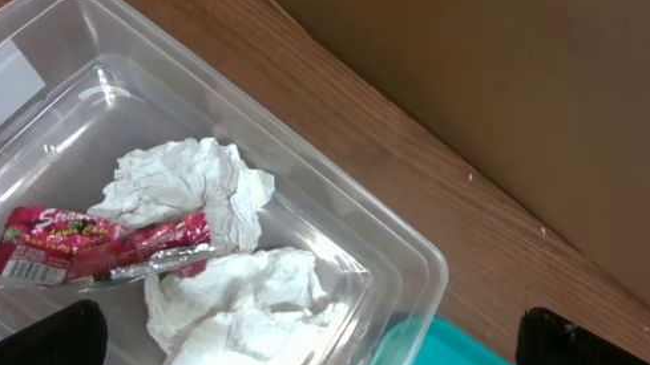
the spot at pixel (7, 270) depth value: 25.5 cm
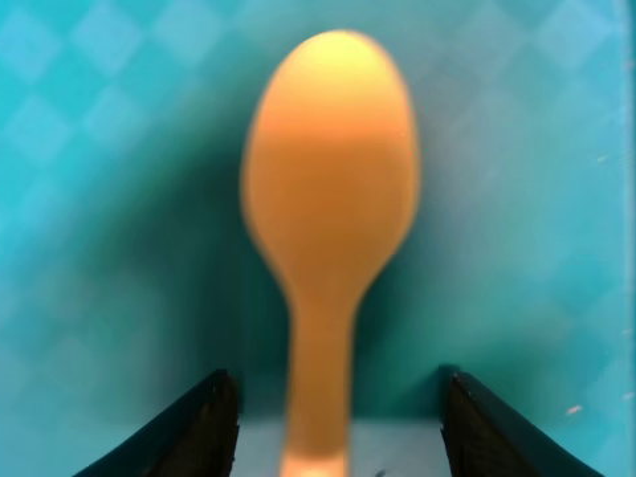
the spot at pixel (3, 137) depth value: 9.6 cm
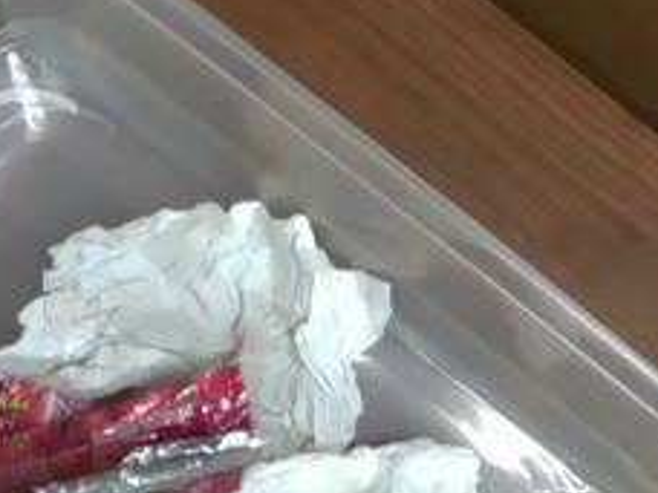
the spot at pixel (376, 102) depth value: 40.3 cm
